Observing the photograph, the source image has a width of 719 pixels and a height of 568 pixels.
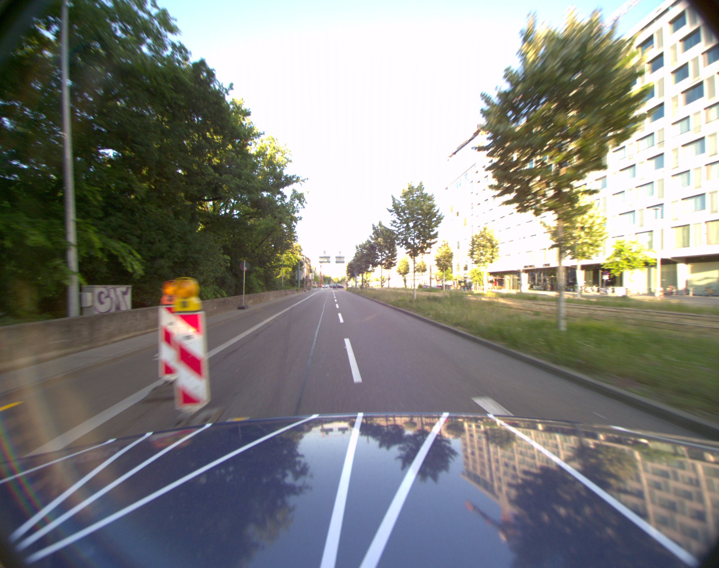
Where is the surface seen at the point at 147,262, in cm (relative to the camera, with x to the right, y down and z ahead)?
(-769, -88, 912)

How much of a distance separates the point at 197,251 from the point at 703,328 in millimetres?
17012

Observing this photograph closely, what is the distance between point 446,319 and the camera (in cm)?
888

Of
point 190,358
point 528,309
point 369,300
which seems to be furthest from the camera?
point 369,300

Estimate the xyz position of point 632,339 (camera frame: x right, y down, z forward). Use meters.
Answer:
(5.57, 1.08, 5.18)

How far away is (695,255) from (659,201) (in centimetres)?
675

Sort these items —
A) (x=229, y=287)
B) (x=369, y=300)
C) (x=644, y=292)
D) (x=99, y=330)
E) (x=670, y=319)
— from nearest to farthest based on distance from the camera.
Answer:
(x=99, y=330) < (x=670, y=319) < (x=229, y=287) < (x=369, y=300) < (x=644, y=292)

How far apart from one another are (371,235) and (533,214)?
1990cm

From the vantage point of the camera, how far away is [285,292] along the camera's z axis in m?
30.1

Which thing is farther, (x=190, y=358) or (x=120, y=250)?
(x=120, y=250)

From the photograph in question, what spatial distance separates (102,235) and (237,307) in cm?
794

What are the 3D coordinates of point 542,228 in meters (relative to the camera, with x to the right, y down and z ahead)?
(3.82, -1.22, 5.31)

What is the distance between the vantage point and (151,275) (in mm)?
9234

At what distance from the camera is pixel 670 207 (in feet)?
90.3

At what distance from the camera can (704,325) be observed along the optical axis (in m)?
8.00

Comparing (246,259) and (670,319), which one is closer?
(670,319)

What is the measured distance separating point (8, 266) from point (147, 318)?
3.18 meters

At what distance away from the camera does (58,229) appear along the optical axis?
6198 mm

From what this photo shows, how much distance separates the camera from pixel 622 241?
85.2 ft

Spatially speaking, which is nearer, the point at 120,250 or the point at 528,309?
the point at 120,250

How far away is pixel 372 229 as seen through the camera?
25.3 m

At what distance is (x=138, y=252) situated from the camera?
378 inches

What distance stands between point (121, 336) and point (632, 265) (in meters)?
38.4
